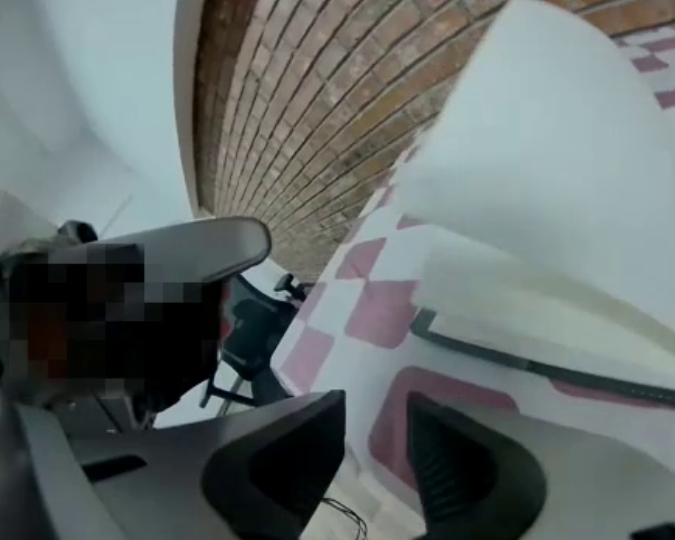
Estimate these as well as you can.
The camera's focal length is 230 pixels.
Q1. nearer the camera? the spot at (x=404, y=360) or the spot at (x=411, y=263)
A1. spot at (x=404, y=360)

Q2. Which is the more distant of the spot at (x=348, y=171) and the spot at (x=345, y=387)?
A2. spot at (x=348, y=171)

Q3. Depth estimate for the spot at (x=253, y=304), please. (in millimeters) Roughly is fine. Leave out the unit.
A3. 1423

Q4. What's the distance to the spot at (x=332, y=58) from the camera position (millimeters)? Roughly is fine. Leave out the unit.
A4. 457

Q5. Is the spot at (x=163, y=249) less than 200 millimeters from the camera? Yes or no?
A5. Yes.

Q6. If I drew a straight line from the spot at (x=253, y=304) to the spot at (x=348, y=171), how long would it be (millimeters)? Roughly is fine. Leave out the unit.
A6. 1010

